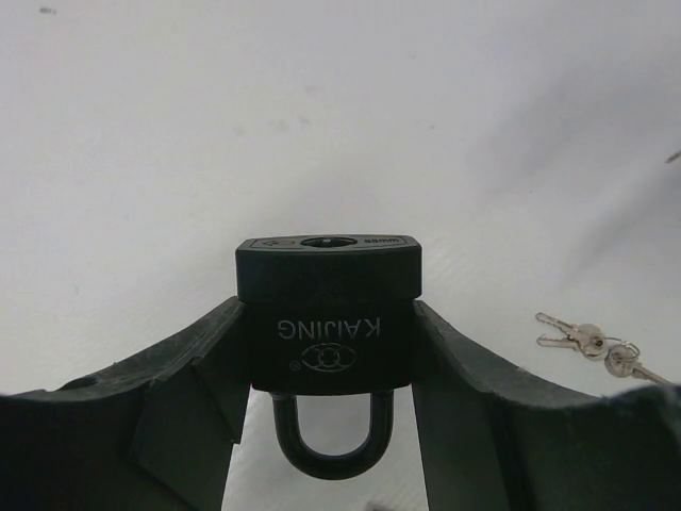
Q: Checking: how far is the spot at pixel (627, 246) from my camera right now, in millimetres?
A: The depth is 286 mm.
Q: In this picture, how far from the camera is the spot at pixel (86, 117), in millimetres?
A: Its depth is about 278 mm.
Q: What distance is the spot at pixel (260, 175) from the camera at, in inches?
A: I'd estimate 10.8 in.
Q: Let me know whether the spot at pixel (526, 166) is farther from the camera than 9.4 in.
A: Yep
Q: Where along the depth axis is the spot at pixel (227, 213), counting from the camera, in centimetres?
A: I'd say 26.2 cm.
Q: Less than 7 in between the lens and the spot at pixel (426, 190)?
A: Nope
